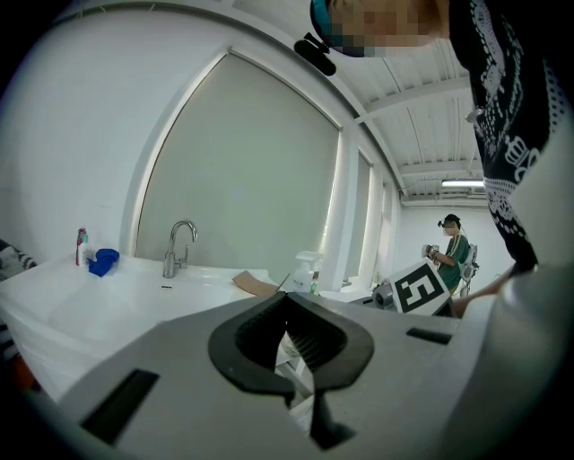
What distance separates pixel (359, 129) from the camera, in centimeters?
158 centimeters
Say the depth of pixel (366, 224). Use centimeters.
210 centimeters
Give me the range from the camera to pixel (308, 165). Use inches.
48 inches
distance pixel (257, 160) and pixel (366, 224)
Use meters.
2.02 meters
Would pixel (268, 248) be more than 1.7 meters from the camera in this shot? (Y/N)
N
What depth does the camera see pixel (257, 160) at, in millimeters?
913 millimeters
